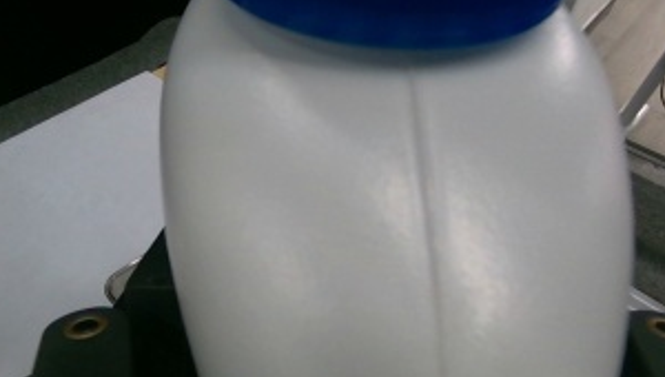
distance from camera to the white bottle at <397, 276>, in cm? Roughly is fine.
About 6 cm
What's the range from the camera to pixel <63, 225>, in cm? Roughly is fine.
About 39 cm
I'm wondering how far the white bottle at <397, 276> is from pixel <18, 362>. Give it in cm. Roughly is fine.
About 35 cm
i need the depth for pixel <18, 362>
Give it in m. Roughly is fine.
About 0.31 m
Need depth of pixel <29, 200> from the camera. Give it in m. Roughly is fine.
About 0.40 m
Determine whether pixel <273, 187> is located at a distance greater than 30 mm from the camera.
Yes
